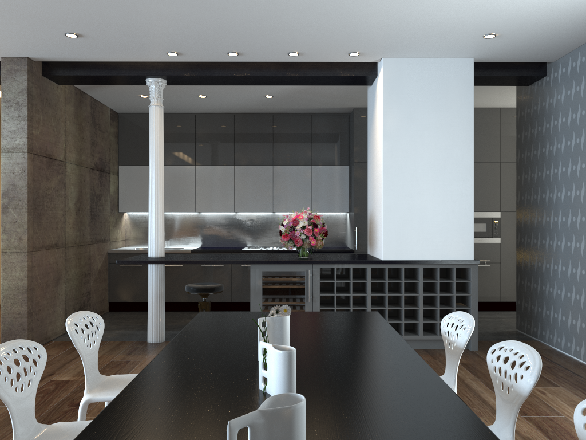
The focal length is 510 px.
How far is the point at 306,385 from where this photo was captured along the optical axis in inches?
74.1

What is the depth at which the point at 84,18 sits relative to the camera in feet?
13.6

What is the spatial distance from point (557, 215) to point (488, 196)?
7.32 feet

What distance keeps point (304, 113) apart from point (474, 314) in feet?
13.3

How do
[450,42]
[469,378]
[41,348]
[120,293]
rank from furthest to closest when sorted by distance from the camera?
[120,293] > [450,42] > [469,378] > [41,348]

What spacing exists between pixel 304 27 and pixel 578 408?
3658mm

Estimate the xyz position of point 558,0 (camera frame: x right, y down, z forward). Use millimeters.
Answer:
(1994, -1649, 3814)

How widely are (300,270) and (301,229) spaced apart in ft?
1.52

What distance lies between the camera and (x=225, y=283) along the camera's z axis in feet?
24.4

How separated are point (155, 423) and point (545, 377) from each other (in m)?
3.87

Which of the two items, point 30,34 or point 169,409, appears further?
point 30,34

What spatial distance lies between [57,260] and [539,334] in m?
5.48

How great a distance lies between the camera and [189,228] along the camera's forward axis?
8.20 meters

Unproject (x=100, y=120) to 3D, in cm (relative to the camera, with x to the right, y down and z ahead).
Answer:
(-270, -139, 711)

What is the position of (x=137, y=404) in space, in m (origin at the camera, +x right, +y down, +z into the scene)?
(-0.52, 0.61, 1.69)

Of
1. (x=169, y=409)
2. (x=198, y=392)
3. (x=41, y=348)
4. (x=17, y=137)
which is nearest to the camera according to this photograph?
(x=169, y=409)

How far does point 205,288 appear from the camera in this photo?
4.95m

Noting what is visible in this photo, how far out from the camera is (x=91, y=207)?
22.3 ft

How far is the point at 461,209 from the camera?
204 inches

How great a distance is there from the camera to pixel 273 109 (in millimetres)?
7603

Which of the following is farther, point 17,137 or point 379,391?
point 17,137

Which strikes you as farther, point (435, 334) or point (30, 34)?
point (435, 334)

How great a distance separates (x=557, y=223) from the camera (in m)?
5.25
